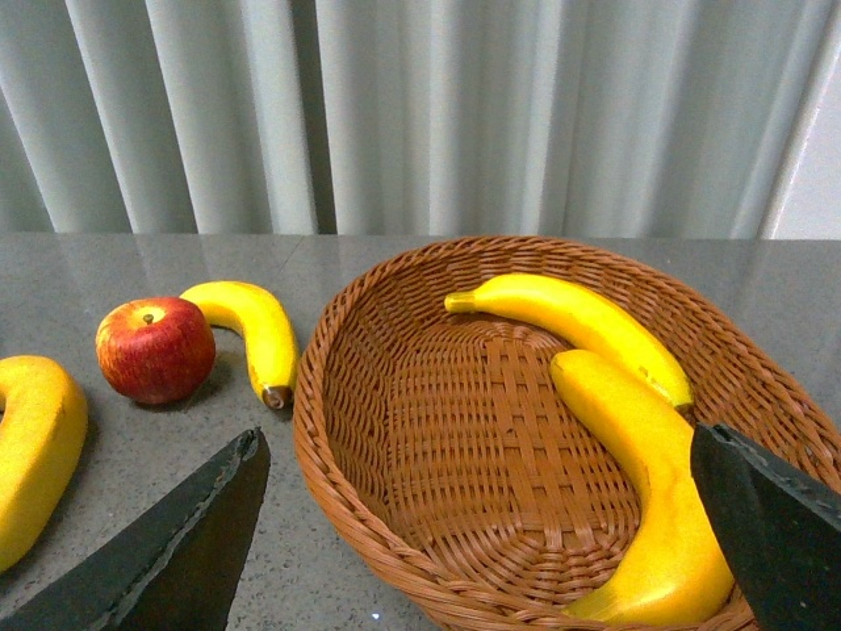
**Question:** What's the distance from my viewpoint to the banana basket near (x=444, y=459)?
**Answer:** 296 mm

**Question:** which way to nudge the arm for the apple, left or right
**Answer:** Left

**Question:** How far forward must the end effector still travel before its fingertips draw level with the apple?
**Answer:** 200 mm

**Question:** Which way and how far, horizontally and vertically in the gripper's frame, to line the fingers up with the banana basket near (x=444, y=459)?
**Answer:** Right by 5 mm and down by 146 mm

